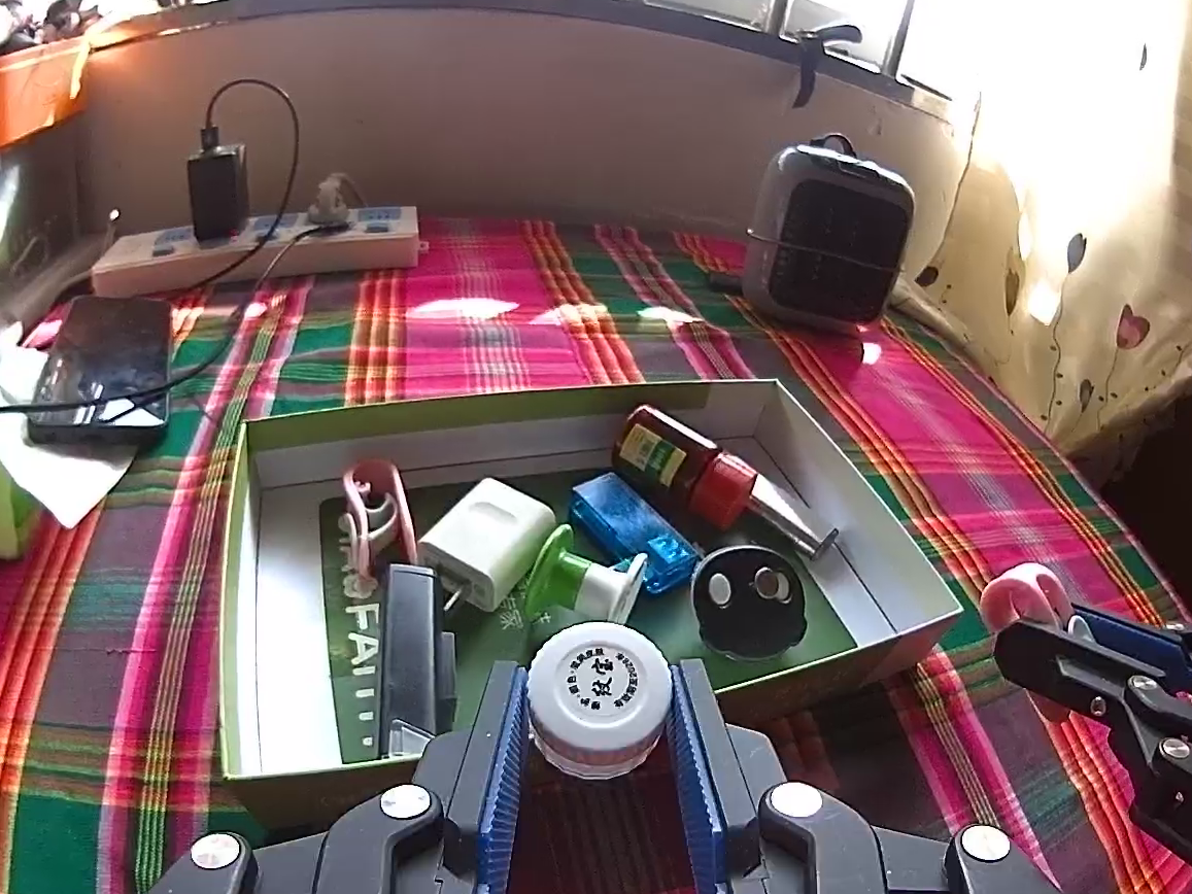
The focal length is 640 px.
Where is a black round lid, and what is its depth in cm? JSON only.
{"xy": [749, 604], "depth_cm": 21.5}
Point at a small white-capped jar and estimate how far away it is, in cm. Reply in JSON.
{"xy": [600, 676], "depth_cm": 11.5}
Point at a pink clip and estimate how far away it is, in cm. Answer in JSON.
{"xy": [378, 506], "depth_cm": 23.3}
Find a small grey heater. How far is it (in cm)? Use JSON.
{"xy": [826, 233], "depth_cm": 39.1}
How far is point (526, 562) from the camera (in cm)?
21.7
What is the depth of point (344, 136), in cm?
46.8
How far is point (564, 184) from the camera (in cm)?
53.6
